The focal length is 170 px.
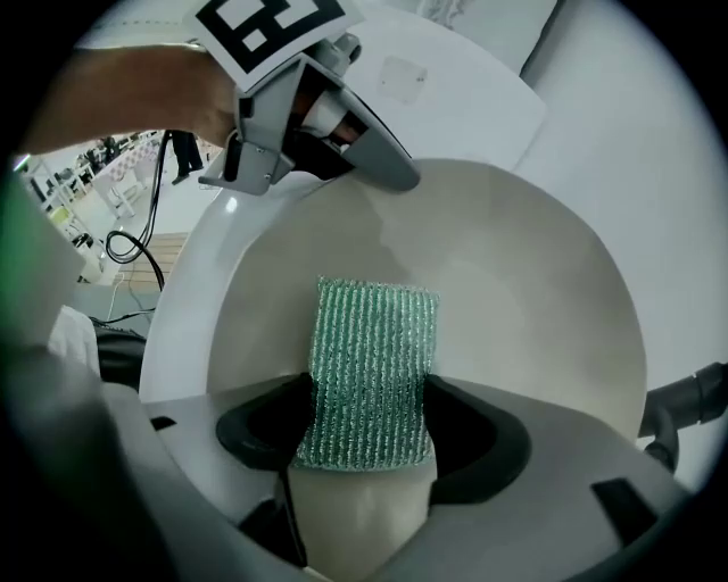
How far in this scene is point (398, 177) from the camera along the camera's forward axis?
0.389ft

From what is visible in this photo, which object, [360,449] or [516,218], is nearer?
[360,449]

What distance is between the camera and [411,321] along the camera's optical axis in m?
0.098

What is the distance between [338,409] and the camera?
81 millimetres

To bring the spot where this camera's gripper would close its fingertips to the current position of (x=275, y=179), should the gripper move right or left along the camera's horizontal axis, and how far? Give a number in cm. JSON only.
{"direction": "left", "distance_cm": 6.3}

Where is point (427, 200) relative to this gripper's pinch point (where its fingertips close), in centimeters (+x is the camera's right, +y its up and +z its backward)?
(6.3, 13.5, -3.4)

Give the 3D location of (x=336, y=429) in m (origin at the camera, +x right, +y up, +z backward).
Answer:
(-0.016, -0.074, -0.077)

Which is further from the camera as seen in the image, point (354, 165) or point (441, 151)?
point (441, 151)

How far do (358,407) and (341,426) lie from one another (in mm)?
14

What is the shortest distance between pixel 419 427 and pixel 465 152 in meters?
0.363

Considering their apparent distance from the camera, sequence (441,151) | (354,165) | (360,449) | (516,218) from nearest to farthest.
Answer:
(360,449), (354,165), (516,218), (441,151)

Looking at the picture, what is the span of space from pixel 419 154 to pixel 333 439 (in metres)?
0.350

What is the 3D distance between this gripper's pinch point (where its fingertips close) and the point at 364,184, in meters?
0.150

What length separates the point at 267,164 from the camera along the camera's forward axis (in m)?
0.094

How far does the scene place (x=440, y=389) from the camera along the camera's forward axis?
0.226 feet

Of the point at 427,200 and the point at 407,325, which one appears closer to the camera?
the point at 407,325

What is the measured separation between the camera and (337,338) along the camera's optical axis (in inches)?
3.74

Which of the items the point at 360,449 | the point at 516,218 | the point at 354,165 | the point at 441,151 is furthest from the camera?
the point at 441,151

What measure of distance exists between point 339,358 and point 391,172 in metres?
0.133

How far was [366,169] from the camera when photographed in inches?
4.25

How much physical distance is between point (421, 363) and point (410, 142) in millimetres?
294

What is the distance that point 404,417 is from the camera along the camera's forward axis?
8.1cm

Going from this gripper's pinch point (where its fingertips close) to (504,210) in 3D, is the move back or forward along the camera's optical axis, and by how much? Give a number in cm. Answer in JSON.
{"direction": "forward", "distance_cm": 2.2}

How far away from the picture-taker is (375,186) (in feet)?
0.453

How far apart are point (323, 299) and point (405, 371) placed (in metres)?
0.063

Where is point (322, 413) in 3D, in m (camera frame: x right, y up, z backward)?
(-0.023, -0.066, -0.080)

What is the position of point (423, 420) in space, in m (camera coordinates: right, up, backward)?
(0.033, -0.073, -0.081)
